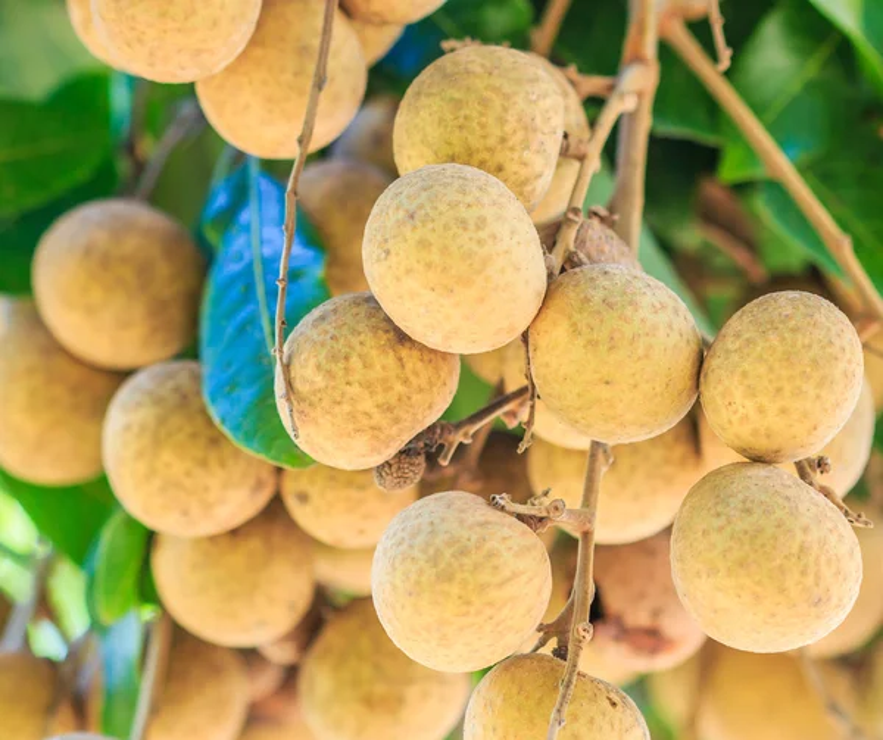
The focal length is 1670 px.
Question: For my lab report, what is the width of the longan fruit at (x=454, y=259) in m? Reply in plain English.
Answer: The longan fruit at (x=454, y=259) is approximately 0.025 metres in width.

Question: Hey, how wide's the green leaf at (x=253, y=314) in m? Reply in plain English.
Answer: In reality, the green leaf at (x=253, y=314) is 0.019 metres wide.

